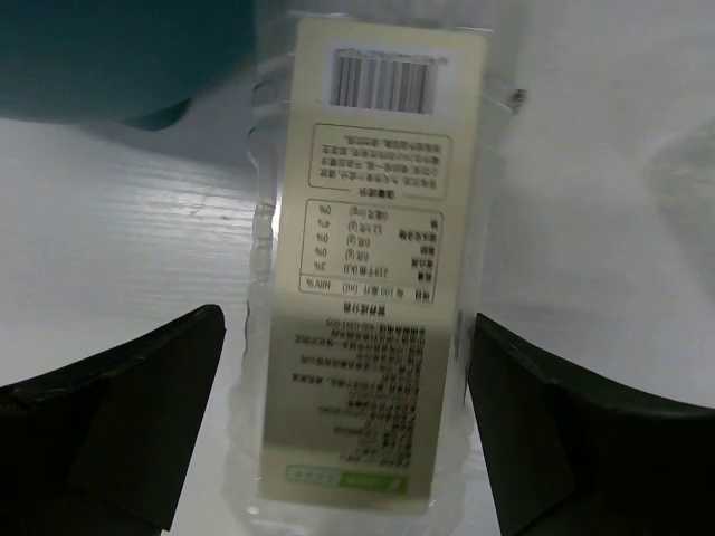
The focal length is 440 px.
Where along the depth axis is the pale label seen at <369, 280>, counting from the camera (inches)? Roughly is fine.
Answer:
4 inches, roughly.
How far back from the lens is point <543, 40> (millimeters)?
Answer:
It's roughly 191 millimeters from the lens.
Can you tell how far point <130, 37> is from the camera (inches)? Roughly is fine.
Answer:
The camera is 5 inches from point <130, 37>.
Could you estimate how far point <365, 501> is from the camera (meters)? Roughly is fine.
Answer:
Looks like 0.11 meters.
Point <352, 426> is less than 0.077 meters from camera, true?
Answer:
No
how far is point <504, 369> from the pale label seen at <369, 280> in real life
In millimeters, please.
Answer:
Somewhere around 41 millimeters.
